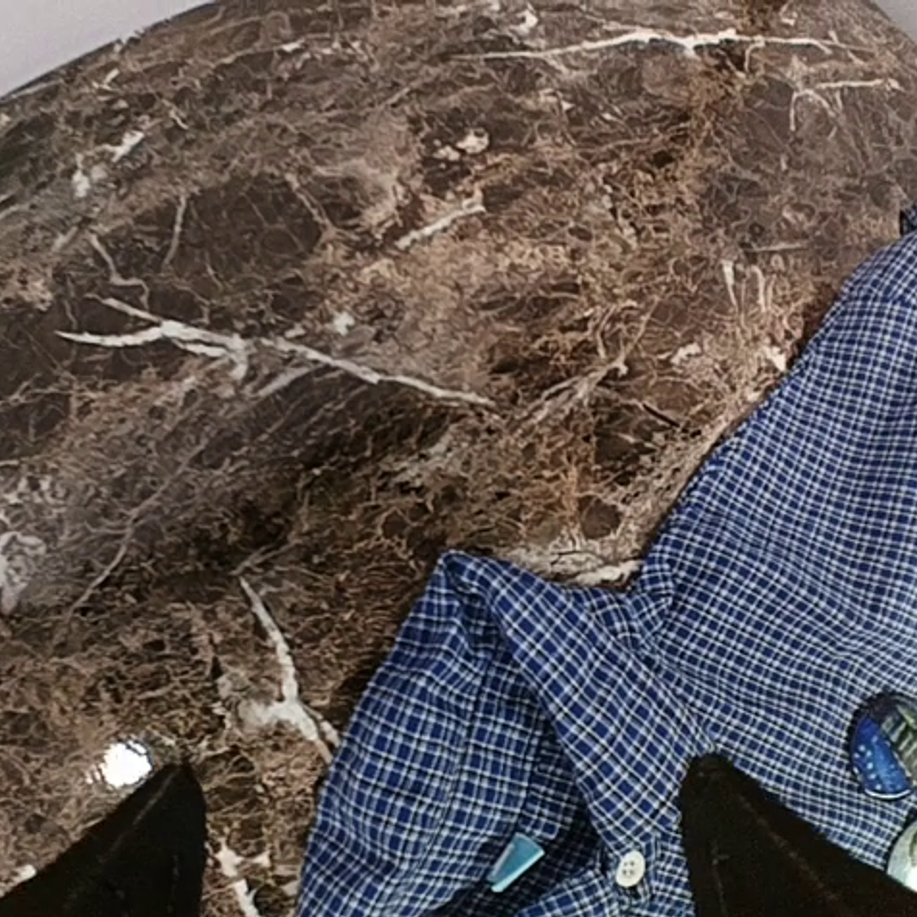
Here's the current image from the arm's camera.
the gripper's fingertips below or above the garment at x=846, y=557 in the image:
Below
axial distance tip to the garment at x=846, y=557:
11.6 centimeters
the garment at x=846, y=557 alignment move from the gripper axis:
Right 16.0 centimeters, down 3.3 centimeters
